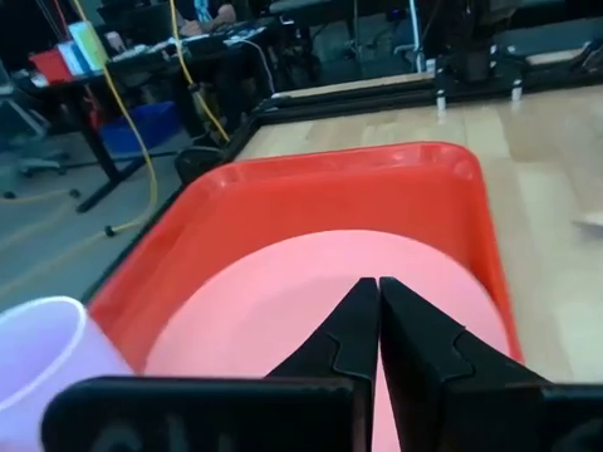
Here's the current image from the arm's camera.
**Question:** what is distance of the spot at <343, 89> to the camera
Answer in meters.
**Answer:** 0.758 m

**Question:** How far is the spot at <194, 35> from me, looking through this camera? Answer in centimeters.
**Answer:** 209.4 cm

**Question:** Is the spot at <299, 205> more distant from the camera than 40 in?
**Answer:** No

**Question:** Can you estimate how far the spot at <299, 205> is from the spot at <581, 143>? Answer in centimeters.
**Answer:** 32.8 cm

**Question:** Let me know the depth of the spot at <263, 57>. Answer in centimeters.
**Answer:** 189.5 cm

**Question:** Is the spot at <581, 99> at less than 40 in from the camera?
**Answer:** Yes

